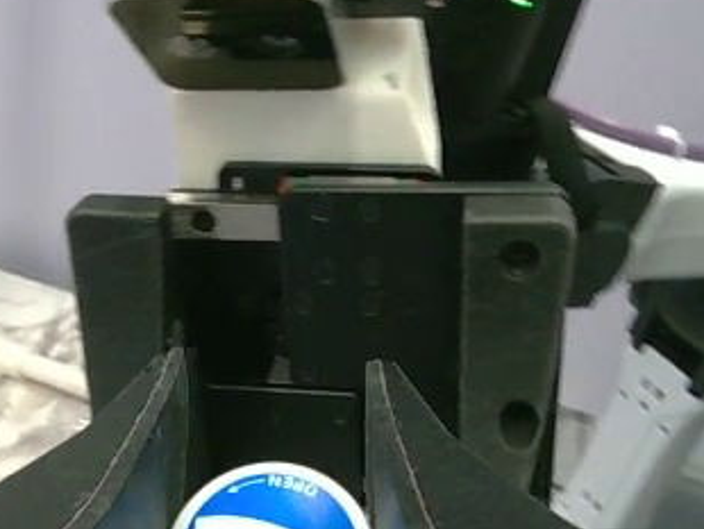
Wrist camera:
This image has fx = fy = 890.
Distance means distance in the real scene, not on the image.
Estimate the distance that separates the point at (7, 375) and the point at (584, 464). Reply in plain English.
Somewhere around 0.568 metres.
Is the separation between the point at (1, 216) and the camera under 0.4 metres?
No.
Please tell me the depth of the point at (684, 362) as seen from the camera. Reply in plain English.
Maybe 0.536 metres.
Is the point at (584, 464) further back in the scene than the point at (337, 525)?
Yes.
